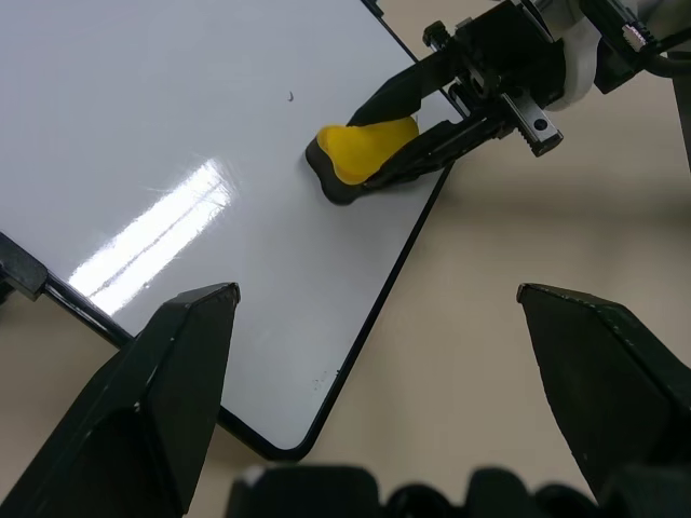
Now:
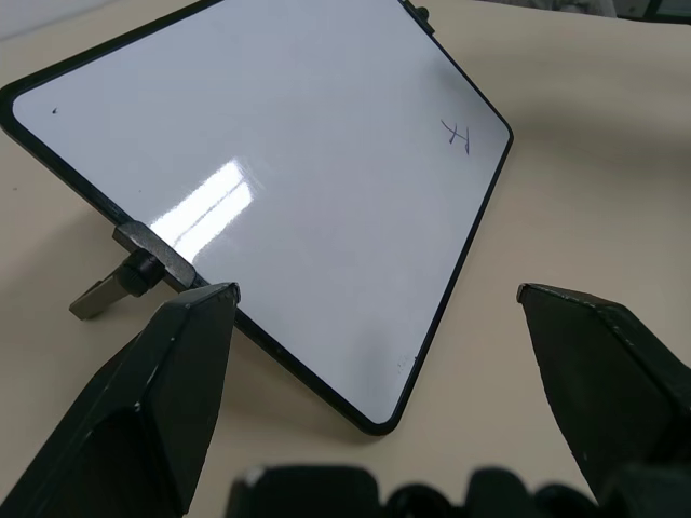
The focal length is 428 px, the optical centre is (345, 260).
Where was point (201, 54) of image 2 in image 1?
[87, 22]
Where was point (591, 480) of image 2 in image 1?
on the gripper
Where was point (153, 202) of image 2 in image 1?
[2, 189]
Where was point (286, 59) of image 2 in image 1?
[200, 36]
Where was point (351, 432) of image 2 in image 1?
[255, 459]
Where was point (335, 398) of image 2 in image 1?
[231, 422]
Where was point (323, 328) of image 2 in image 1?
hidden
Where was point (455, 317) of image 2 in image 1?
[389, 326]
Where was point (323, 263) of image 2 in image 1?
[228, 265]
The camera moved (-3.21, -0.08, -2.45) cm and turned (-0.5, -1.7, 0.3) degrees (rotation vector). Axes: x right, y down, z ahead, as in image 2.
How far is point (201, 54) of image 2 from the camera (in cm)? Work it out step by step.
In image 1: (87, 22)
Lens distortion: small
Corrected for the turn = (87, 22) rotated by (0.5, 1.7, -0.3) degrees = (102, 23)
Shift in x = 102 − 201 = -99 px
Pixels from centre = 102 − 345 = -243 px
Depth = (focal length × move right − pixels from centre × move ahead) / shift = (428 × (-3.21) − (-243) × (-2.45)) / (-99) = (-1373.88 − 595.35) / (-99) = -1969.23 / (-99) = 19.9 cm
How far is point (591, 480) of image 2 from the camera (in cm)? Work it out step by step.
In image 1: it moves with the camera, so can't triangulate
Estimated depth ≈ 7.5 cm
